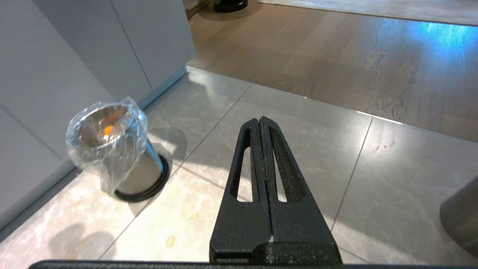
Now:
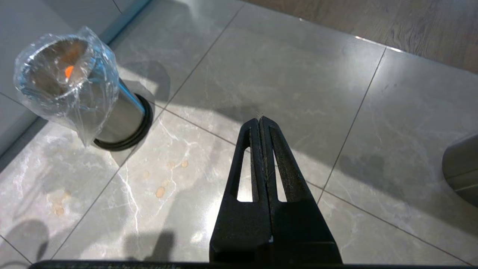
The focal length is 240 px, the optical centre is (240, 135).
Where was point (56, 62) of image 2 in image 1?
[100, 122]
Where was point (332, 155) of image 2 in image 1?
[333, 209]
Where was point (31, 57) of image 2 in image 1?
[82, 118]
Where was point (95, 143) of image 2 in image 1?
[115, 194]
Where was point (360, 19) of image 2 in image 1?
[349, 95]
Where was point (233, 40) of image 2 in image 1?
[242, 111]
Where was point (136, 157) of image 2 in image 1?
[151, 208]
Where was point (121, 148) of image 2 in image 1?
[138, 199]
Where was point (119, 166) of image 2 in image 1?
[135, 216]
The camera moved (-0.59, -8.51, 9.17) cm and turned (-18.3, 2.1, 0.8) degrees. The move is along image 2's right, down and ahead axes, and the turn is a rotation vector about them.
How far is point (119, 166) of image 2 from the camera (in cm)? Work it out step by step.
Same point in image 1: (135, 216)
Lens distortion: small
With the camera's turn undone = (135, 216) rotated by (18.3, -2.1, -0.8) degrees = (131, 139)
Disparity in y = 139 - 166 = -27 px
Pixels from centre = 139 - 135 = 4 px
Depth = (focal length × move down - pixels from centre × move ahead) / disparity = (240 × (-8.51) - 4 × 9.17) / (-27) = (-2042.4 - 36.68) / (-27) = -2079.08 / (-27) = 77.0 cm
